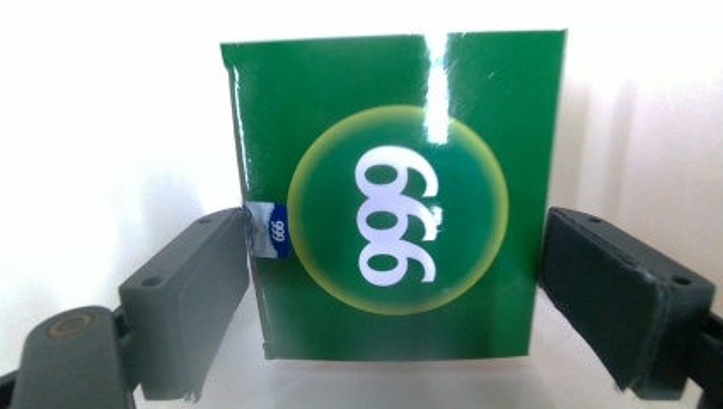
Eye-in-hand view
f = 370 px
The small blue label at [275, 230] is how far from the camera? -> 8.6 cm from the camera.
Pixel [406, 333] or pixel [149, 333], which one's closer? -> I'd say pixel [149, 333].
Depth estimate for pixel [688, 374], please. -> Approximately 6.4 cm.
Check whether pixel [715, 200] lies at a greater depth than pixel [558, 258]. -> yep
Where along the depth axis is pixel [607, 363], counting from the camera? -> Roughly 7.5 cm from the viewpoint.
Estimate how far from the lens pixel [239, 389] is. -> It's roughly 21.5 cm from the lens.
Any idea how far the small blue label at [275, 230] is from pixel [239, 389]? -> Close to 17.2 cm.
